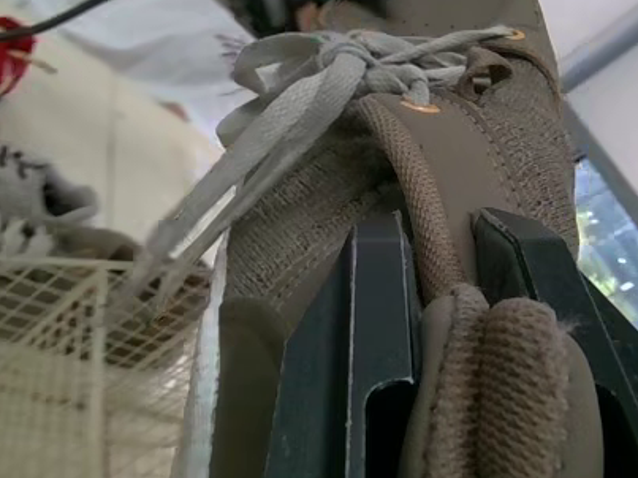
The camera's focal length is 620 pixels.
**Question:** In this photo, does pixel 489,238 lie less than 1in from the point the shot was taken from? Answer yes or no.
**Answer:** No

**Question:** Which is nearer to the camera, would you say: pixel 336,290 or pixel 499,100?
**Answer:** Pixel 336,290

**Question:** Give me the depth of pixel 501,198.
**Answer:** 4.5in

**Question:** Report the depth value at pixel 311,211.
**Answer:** 4.7in

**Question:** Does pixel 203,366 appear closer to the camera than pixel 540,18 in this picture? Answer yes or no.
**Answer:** Yes

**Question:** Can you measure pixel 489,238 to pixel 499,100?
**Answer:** 2.7in

